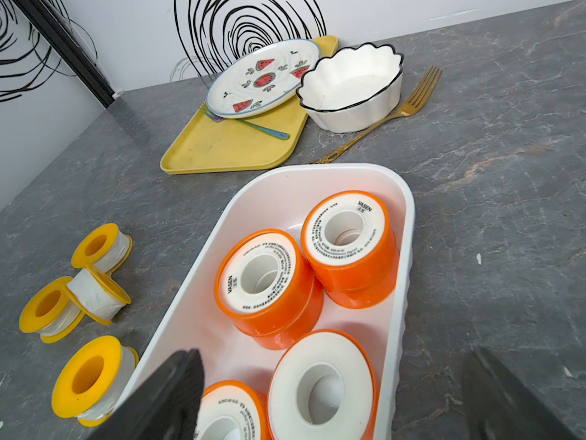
The side offset from the fingertips to the yellow-flanged spool near <97, 372> works out to 0.203 meters to the left.
The side of the gripper that the orange sealing tape spool near <349, 244> is on is the right.
Relative to the gripper, the gold fork is on the right.
On the wrist cam picture, the yellow-flanged spool near <97, 372> is away from where the fingers aim, vertically, by 0.185 meters down.
